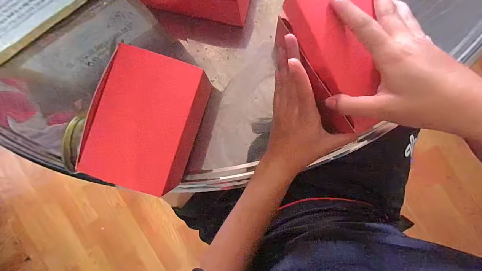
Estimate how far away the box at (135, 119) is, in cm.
27.0
